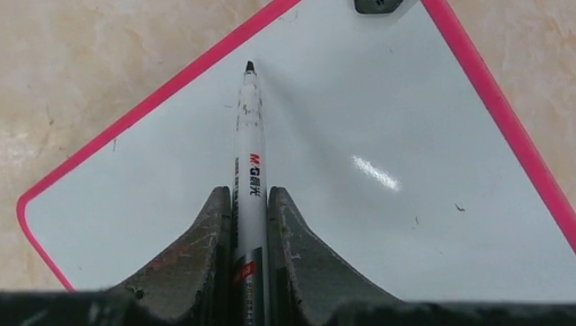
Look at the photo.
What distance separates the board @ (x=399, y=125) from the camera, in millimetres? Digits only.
179
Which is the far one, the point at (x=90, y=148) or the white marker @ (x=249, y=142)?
point at (x=90, y=148)
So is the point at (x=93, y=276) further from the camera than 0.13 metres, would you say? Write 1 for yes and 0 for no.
1
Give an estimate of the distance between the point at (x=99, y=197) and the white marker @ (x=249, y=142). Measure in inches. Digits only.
5.3
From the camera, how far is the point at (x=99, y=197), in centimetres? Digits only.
24.9
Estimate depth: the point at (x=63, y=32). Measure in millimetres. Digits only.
325
